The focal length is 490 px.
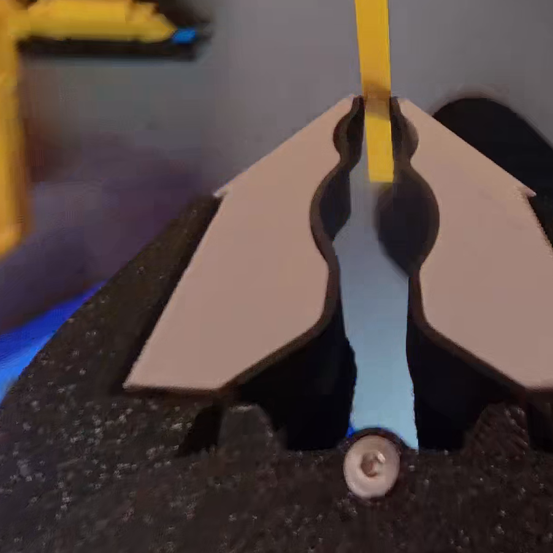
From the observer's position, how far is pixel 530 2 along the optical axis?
0.271 metres

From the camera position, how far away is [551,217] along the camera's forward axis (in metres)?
0.083

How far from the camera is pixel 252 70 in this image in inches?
10.35

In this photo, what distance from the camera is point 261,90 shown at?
267 mm

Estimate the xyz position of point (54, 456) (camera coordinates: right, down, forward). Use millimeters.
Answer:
(-24, 19, 70)

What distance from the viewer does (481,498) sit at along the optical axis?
0.175 ft

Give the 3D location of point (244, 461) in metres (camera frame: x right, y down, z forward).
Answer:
(-0.002, 0.018, 0.061)

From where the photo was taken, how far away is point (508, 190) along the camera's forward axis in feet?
0.294

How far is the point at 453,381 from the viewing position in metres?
0.073

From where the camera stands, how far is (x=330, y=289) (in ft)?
0.261

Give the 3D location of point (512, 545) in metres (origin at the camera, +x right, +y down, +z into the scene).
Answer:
(0.023, 0.025, 0.050)

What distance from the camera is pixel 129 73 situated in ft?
0.839
